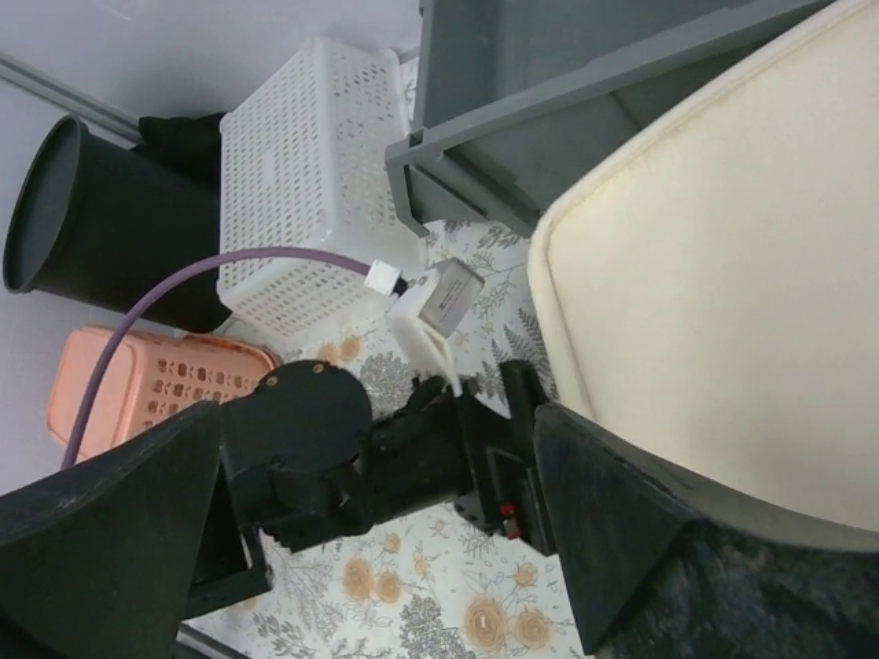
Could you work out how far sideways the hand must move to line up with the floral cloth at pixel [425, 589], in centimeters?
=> right 4.0 centimetres
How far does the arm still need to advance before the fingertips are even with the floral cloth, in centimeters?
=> 8.3 centimetres
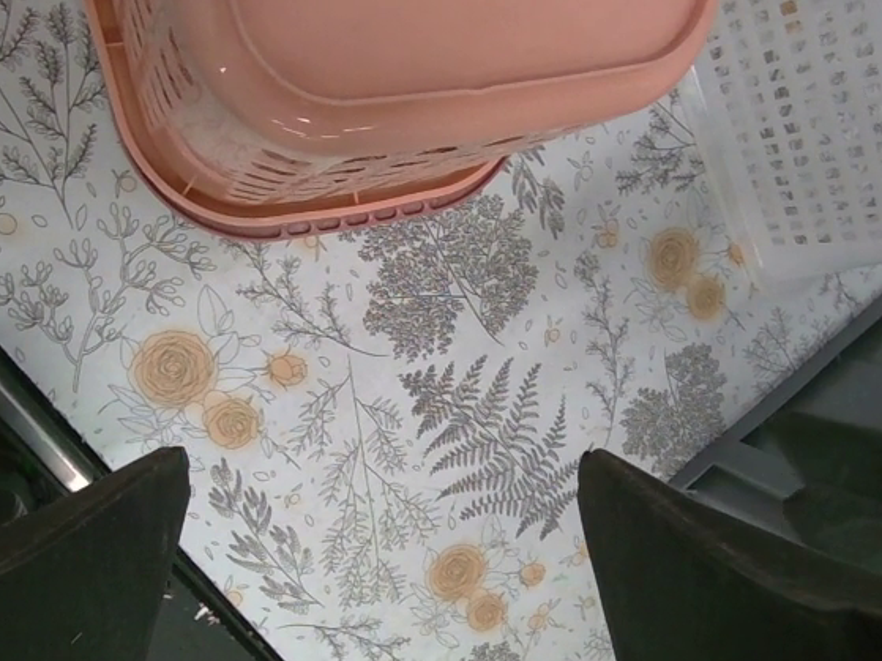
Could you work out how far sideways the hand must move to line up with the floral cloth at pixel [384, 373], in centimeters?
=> left 0.4 centimetres
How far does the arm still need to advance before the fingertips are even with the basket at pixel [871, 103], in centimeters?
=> 24.0 centimetres
